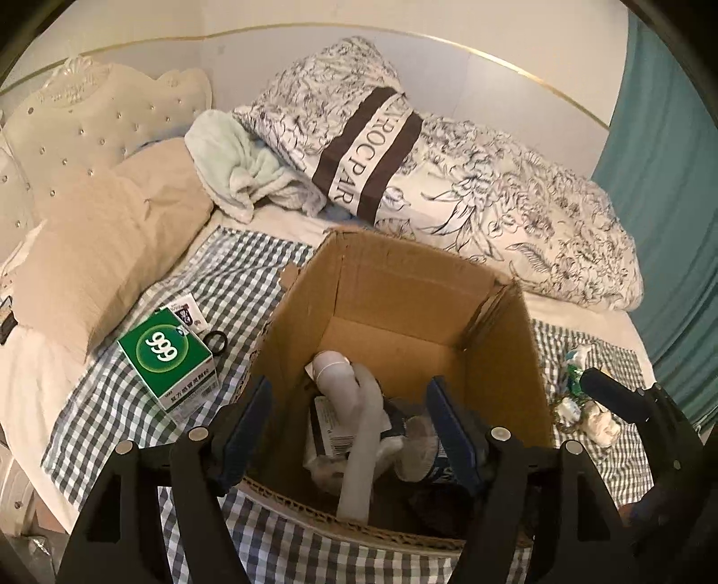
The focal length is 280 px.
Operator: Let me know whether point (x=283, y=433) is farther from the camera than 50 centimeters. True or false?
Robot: False.
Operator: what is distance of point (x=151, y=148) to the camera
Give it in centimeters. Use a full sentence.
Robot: In camera coordinates, point (x=151, y=148) has a depth of 46.6 centimeters.
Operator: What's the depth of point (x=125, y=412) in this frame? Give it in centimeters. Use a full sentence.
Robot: Along the camera's viewing axis, point (x=125, y=412) is 23.1 centimeters out.
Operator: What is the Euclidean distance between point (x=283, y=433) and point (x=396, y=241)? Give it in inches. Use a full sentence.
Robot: From point (x=283, y=433) to point (x=396, y=241) it is 9.4 inches.
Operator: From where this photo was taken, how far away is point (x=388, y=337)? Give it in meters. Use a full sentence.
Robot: Point (x=388, y=337) has a depth from the camera of 0.385 meters.
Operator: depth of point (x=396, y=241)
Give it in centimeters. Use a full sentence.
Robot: The z-distance from the camera to point (x=396, y=241) is 29.3 centimeters.
